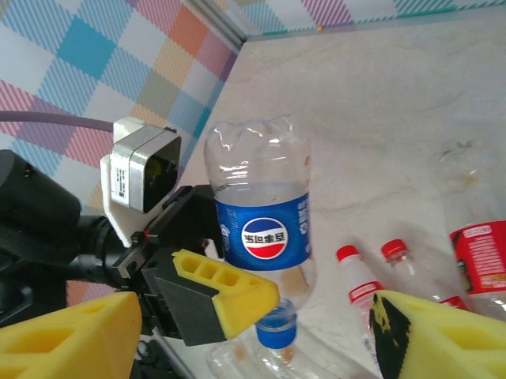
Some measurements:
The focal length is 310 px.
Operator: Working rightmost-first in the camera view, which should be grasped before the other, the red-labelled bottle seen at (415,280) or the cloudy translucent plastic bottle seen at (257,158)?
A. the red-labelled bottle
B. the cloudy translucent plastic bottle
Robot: A
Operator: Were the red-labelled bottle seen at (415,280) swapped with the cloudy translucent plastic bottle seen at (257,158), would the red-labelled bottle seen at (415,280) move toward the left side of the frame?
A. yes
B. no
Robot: A
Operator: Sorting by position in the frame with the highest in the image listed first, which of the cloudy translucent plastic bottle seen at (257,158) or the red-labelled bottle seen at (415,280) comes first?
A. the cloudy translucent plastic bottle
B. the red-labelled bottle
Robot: A
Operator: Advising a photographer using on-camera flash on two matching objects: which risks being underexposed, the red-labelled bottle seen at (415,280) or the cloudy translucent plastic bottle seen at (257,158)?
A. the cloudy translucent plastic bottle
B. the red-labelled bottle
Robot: B
